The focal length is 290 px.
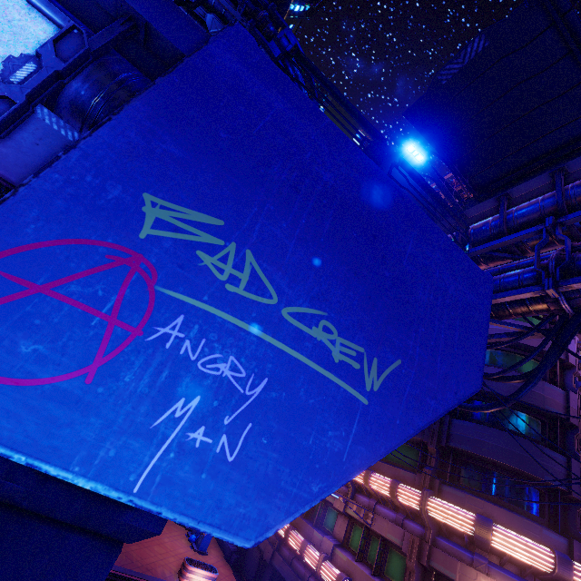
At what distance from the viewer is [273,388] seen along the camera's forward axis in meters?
3.58

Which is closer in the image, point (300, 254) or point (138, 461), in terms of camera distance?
point (138, 461)

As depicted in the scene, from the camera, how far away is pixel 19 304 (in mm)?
2605

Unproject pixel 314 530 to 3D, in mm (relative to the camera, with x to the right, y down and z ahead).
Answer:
(1429, 14258, 17250)

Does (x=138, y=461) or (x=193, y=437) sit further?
(x=193, y=437)

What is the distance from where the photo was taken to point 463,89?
8.66 metres

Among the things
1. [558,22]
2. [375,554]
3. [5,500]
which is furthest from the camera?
[375,554]

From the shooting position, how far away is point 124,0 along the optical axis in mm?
3951

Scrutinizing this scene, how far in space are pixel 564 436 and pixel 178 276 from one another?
1856cm

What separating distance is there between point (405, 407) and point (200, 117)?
5.20m

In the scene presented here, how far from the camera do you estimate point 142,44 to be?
4.29 metres

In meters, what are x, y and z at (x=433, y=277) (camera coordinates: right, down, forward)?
(2.80, -0.26, 5.69)

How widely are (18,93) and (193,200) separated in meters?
1.85

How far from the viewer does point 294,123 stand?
15.8ft

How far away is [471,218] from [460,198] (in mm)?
900

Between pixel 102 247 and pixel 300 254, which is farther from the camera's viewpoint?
pixel 300 254

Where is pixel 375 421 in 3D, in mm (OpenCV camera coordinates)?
(1228, 1898, 4203)

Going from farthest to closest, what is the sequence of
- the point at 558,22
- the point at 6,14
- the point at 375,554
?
1. the point at 375,554
2. the point at 558,22
3. the point at 6,14

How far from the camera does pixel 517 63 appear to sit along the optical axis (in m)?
7.73

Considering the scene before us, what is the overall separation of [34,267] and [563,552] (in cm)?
1820

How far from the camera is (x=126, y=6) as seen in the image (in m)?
3.95

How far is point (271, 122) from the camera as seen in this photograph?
4586 mm

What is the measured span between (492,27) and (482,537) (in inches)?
652
